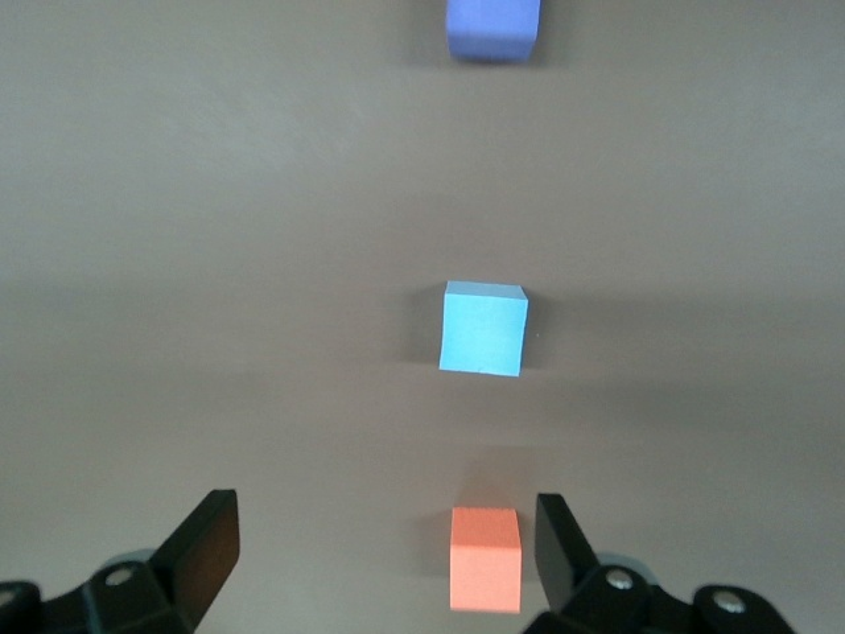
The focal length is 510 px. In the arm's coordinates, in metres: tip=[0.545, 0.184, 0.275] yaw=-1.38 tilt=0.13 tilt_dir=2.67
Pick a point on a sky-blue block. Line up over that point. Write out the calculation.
Sky-blue block: at (485, 316)
Spot straight below the gripper: (436, 315)
Error right in the image ≈ 0.039 m
Error up in the image ≈ 0.013 m
Image right, in the arm's axes = (cos(yaw), sin(yaw)) = (cos(-1.38), sin(-1.38)) = (0.190, -0.982)
Image up, in the arm's axes = (-sin(yaw), cos(yaw)) = (0.982, 0.190)
Move = error right · image right + error up · image up = 0.039 · (0.190, -0.982) + 0.013 · (0.982, 0.190) = (0.020, -0.036) m
New position = tip + move = (0.545, 0.184) + (0.020, -0.036) = (0.565, 0.148) m
Distance to move = √(0.020² + (-0.036)²) = 0.041 m
Lined up before the move (within 0.02 m)? 0.041 ≥ 0.02, so no
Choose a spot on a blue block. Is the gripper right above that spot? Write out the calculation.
Blue block: at (485, 29)
Spot straight below the gripper: (436, 315)
Error right in the image ≈ 0.036 m
Error up in the image ≈ 0.205 m
Image right, in the arm's axes = (cos(yaw), sin(yaw)) = (cos(-1.38), sin(-1.38)) = (0.190, -0.982)
Image up, in the arm's axes = (-sin(yaw), cos(yaw)) = (0.982, 0.190)
Move = error right · image right + error up · image up = 0.036 · (0.190, -0.982) + 0.205 · (0.982, 0.190) = (0.208, 0.004) m
New position = tip + move = (0.545, 0.184) + (0.208, 0.004) = (0.753, 0.188) m
Distance to move = √(0.208² + 0.004²) = 0.208 m
Lined up (within 0.02 m)? 0.208 ≥ 0.02, so no
